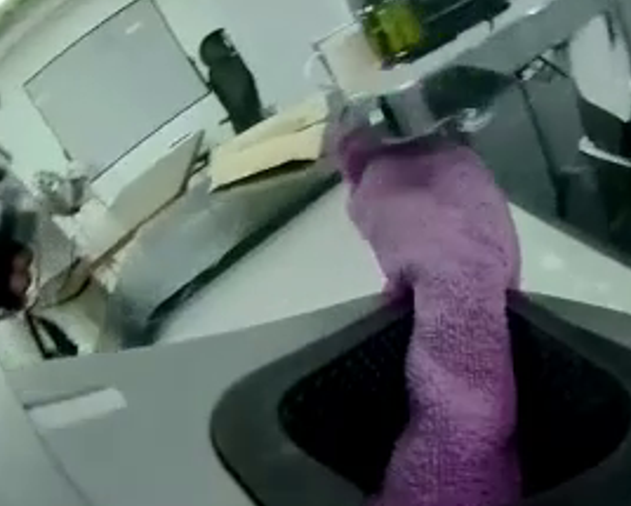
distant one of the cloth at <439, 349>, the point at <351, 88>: The point at <351, 88>
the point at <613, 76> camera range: 0.108 m
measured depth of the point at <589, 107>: 0.133 m
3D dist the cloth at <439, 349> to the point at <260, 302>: 0.222 m
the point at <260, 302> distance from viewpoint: 0.300 m
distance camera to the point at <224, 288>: 0.343 m
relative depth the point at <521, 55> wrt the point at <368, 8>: -0.205 m
